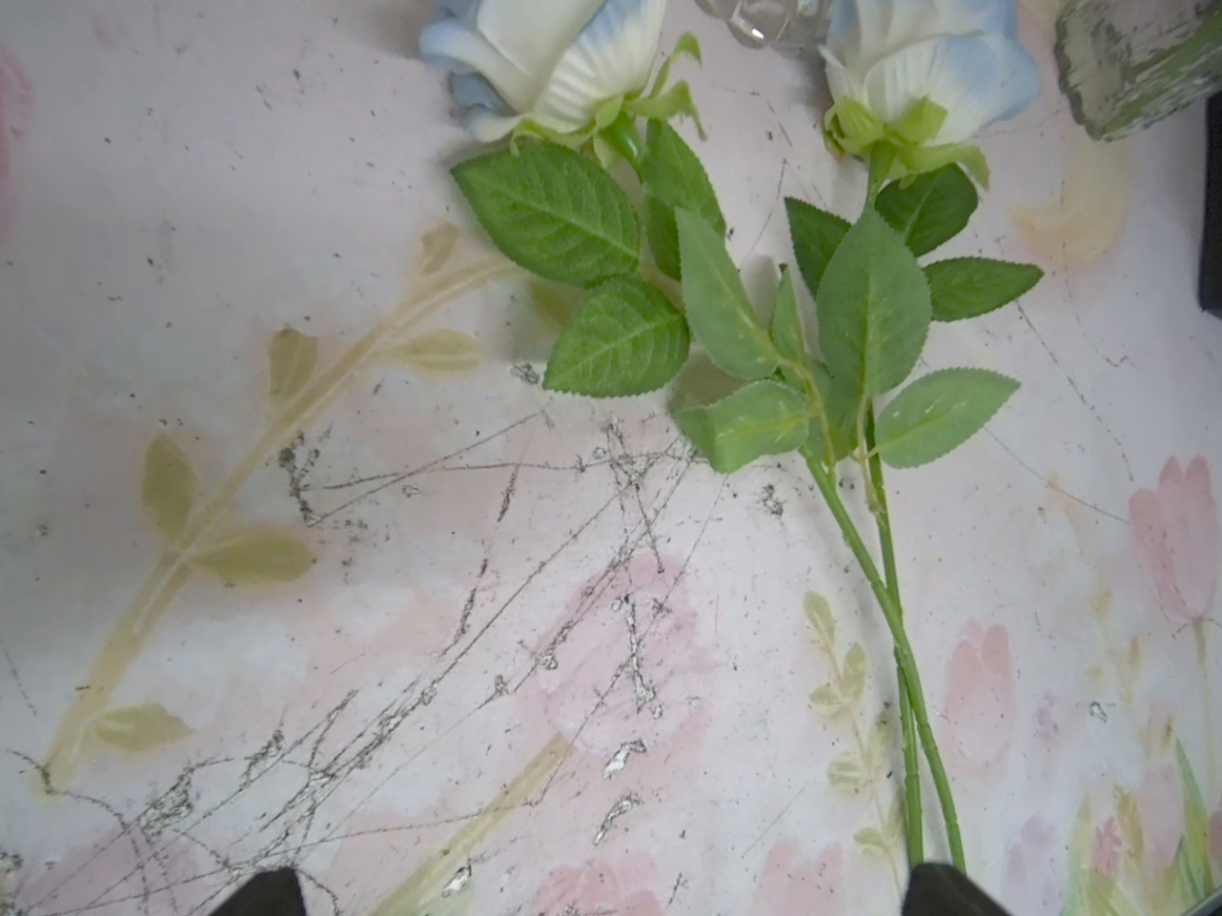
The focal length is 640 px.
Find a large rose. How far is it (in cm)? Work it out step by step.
Location: (542, 50)
Edges: (430, 63), (653, 63)
Size in the image = 653 - 430 = 223 px
True size ≈ 6.5 cm
Distance = focal length * true size / size in the image = 640 * 6.5 / 223 = 18.7 cm
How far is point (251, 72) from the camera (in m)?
0.182
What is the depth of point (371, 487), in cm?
19.5
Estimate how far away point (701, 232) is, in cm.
20.6
